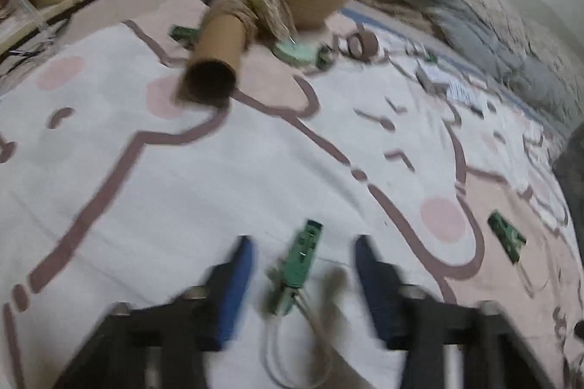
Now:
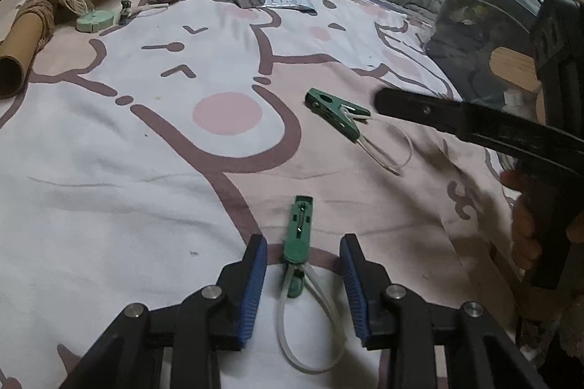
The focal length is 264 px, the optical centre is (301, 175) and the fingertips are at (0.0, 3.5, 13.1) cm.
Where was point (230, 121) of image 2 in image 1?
[447, 229]
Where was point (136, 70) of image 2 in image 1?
[358, 139]
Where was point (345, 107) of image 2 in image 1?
[513, 233]
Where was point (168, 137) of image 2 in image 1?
[405, 233]
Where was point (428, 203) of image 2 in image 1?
[542, 321]
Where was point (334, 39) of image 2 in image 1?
[499, 152]
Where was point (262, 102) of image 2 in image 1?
[463, 214]
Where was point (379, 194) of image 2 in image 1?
[521, 310]
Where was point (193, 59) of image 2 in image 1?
[406, 146]
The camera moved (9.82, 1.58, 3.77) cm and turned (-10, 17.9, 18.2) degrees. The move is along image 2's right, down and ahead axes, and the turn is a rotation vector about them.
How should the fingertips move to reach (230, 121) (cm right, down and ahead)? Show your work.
Same point in image 1: (447, 229)
Lens distortion: too large to triangulate
Estimated depth: about 16.5 cm
Right of the camera: about -4.6 cm
Down from the camera: about -3.5 cm
Offset = (right, down, depth) - fingertips = (-4.6, -3.5, 16.5) - (0.0, 3.5, 13.1) = (-4.6, -7.0, 3.4) cm
Between the fingers? no
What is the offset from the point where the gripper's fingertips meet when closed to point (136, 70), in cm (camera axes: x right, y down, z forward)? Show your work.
Same point in image 1: (358, 139)
Lens distortion: too large to triangulate
Estimated depth: about 16.9 cm
Right of the camera: about -13.3 cm
Down from the camera: about -8.4 cm
Offset = (right, down, depth) - fingertips = (-13.3, -8.4, 16.9) - (0.0, 3.5, 13.1) = (-13.3, -11.9, 3.8) cm
Between the fingers? no
